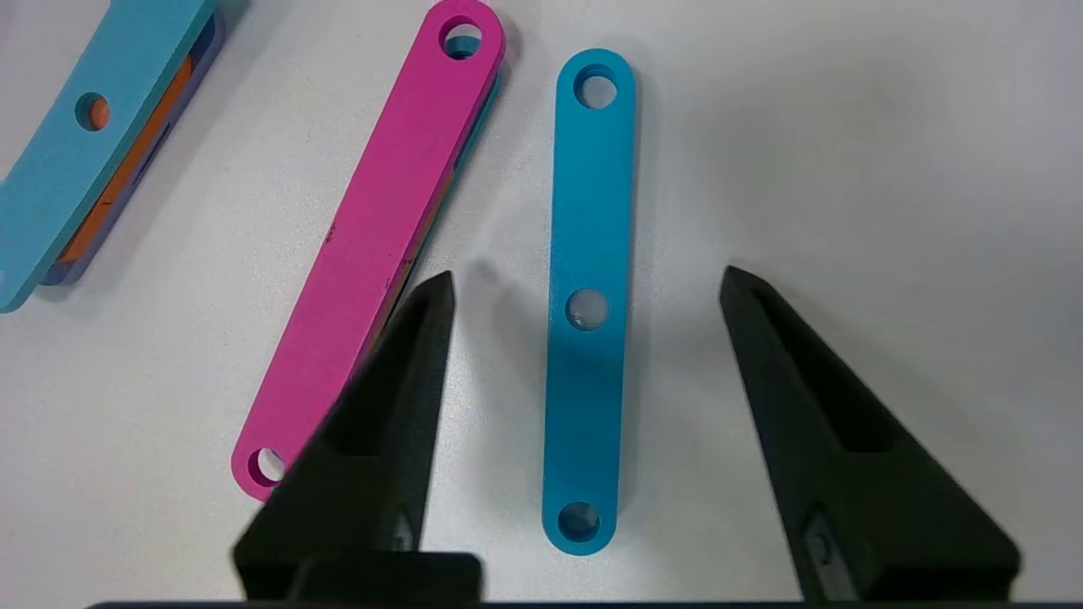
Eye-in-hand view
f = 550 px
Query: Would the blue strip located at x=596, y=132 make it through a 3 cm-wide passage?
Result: yes
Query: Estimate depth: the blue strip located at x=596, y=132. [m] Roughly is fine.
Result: Approximately 0.13 m.
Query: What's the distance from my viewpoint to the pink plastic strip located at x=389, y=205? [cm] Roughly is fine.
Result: The pink plastic strip located at x=389, y=205 sits about 13 cm away.
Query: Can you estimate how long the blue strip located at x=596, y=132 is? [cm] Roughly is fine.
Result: I'd say 12 cm.
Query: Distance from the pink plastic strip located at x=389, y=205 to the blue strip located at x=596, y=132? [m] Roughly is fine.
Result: Close to 0.05 m.
